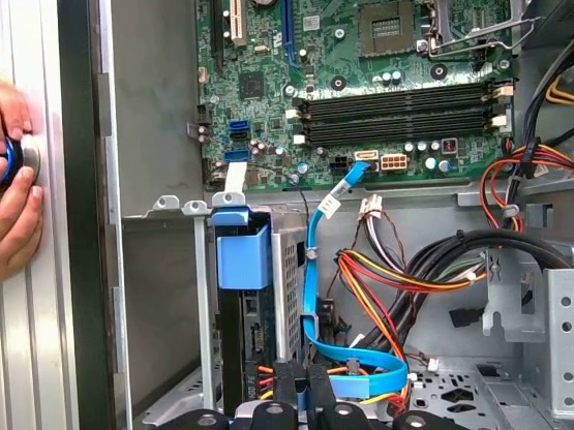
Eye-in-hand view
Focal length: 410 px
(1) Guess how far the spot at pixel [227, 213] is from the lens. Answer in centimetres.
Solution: 19.5 cm
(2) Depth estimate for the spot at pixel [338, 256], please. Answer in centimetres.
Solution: 31.2 cm
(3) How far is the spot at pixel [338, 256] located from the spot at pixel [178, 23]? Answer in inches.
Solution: 9.0 in
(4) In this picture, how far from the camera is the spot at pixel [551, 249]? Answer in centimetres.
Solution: 22.1 cm
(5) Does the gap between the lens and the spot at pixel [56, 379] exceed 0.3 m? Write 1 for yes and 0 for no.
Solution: 1
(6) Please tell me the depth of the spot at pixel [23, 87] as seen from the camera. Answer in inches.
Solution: 16.4 in
